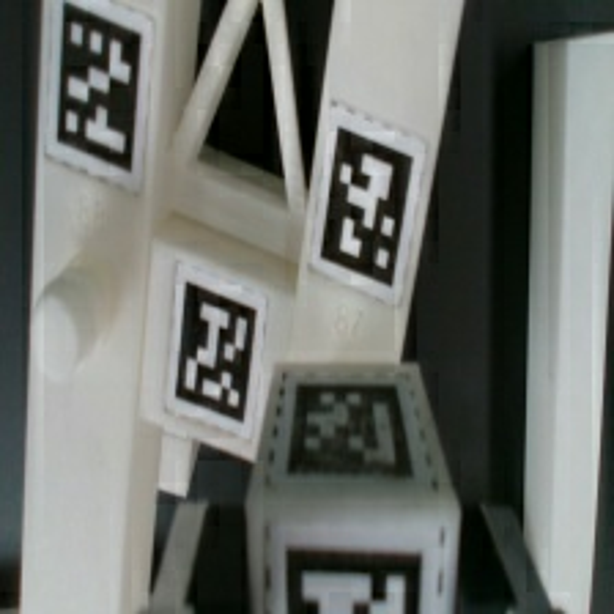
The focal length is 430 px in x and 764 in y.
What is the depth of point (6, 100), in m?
0.206
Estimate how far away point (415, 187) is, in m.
0.117
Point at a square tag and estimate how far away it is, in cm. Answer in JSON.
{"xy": [97, 119], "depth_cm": 11.6}
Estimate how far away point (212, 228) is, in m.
0.129
